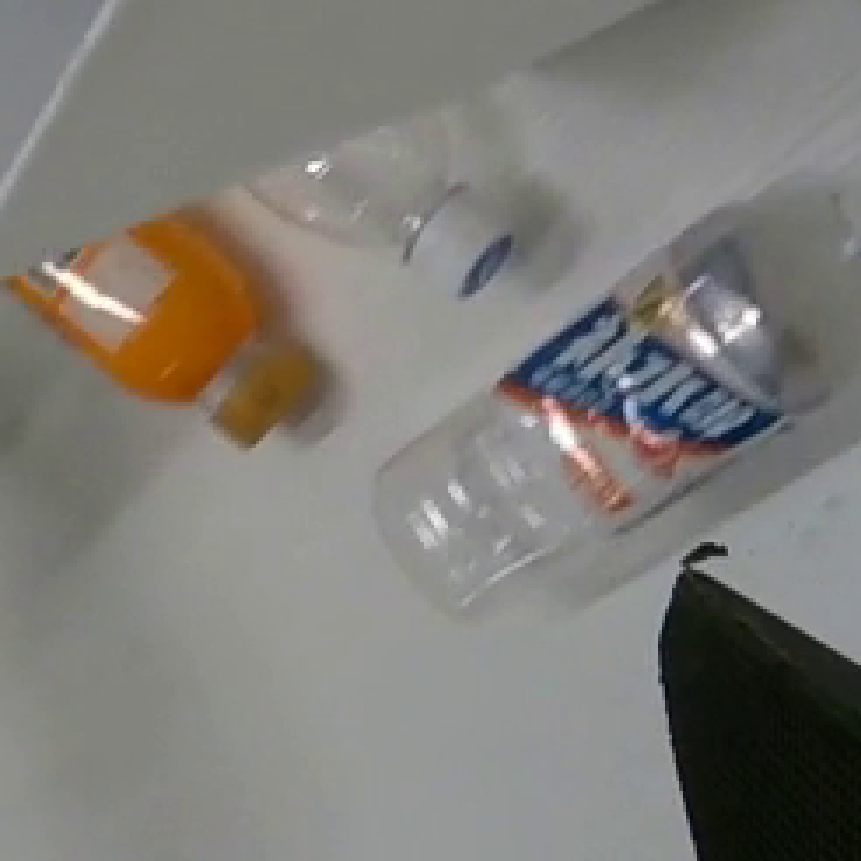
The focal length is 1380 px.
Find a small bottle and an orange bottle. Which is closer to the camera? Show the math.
Small bottle: at (824, 313), depth: about 41.9 cm
Orange bottle: at (148, 302), depth: about 49.9 cm
Depths: 41.9 < 49.9
Answer: small bottle
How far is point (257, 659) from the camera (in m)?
0.59
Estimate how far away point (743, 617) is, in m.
0.12
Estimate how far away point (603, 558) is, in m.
0.49
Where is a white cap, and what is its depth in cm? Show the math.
Location: (460, 250)
Edges: (433, 281), (490, 210)
Size in the image = sqrt((490 - 433)^2 + (281 - 210)^2) = 91 px
Real size: about 2.9 cm
Distance from the camera = focal length * real size / size in the image = 1380 * 2.9 / 91 = 44.0 cm
